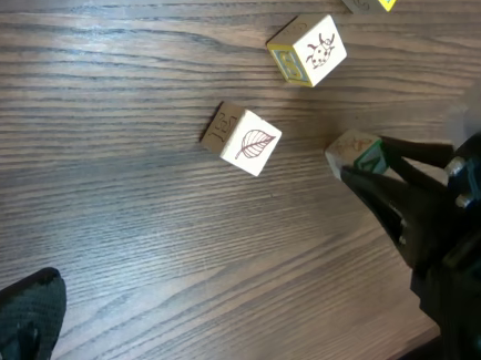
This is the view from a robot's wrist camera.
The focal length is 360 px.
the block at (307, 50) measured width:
4 cm.
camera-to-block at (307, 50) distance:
20 cm.
